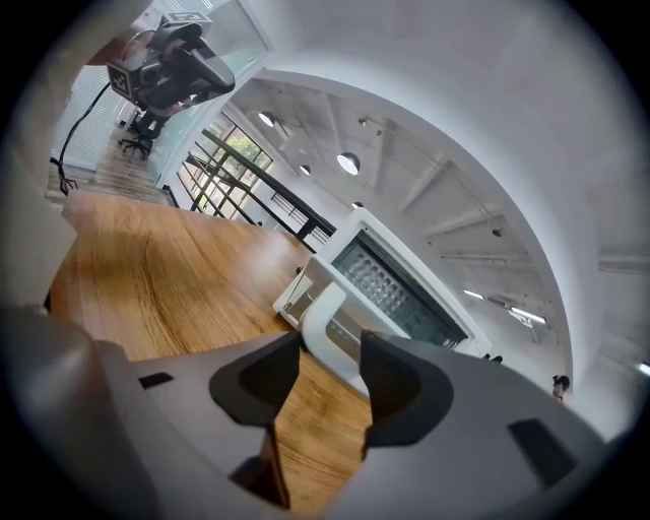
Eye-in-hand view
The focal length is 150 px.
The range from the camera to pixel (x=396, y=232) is 211.4 in.
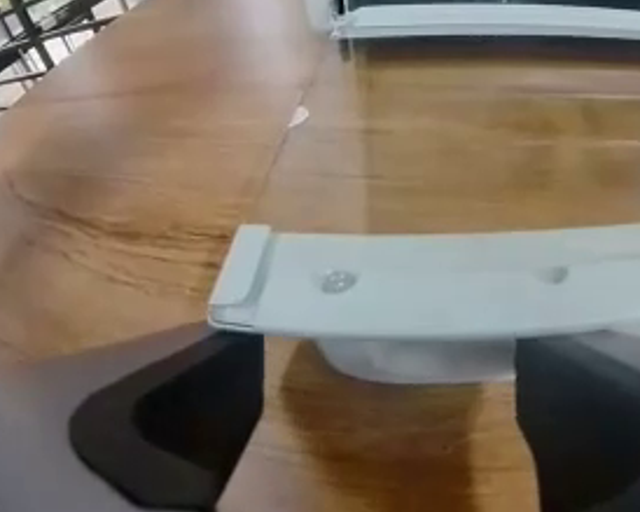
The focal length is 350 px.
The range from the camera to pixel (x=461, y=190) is 6.0 in.
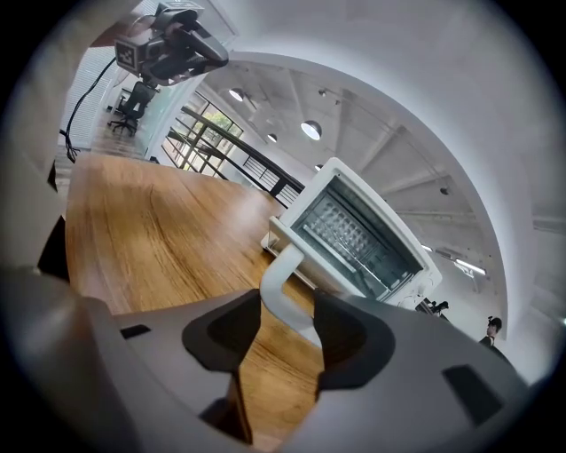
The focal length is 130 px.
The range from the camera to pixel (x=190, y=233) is 8.4 in.
